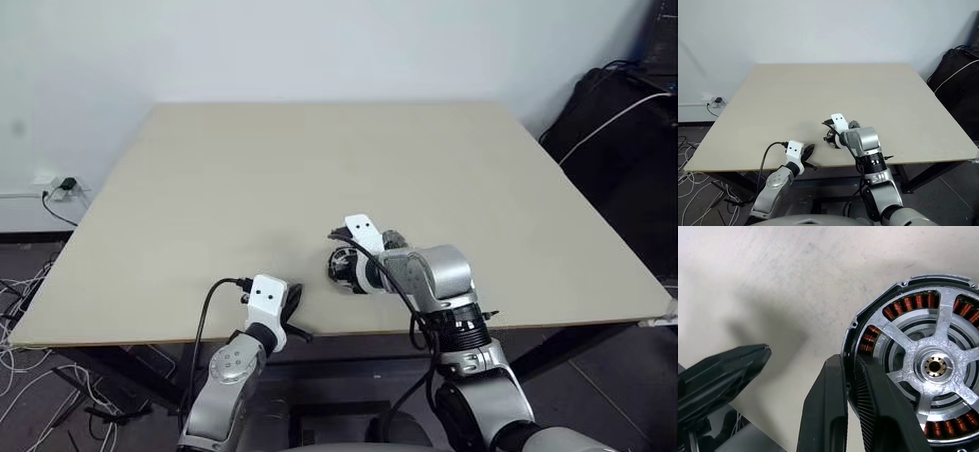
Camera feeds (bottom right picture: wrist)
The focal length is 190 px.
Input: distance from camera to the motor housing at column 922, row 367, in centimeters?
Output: Close to 8.2 cm.
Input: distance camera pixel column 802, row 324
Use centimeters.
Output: Roughly 16.0 cm from the viewpoint.
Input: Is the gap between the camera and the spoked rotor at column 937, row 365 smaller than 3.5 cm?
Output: No
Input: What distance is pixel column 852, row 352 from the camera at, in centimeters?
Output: That's 9.4 cm.
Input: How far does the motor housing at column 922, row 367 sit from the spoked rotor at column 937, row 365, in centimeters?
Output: The distance is about 0.6 cm.
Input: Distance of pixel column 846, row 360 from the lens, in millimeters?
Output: Its depth is about 96 mm.
